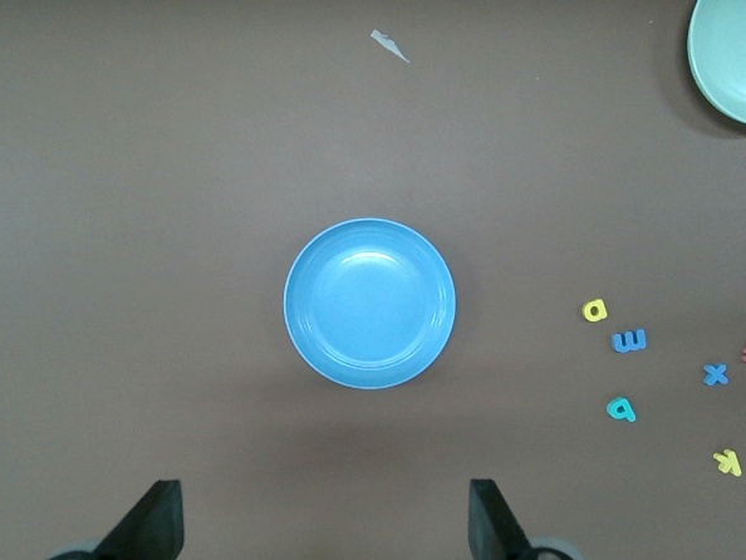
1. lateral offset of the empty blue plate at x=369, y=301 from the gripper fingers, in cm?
Just about 2.4 centimetres to the right.
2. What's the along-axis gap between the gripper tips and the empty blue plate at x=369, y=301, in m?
0.418 metres forward.
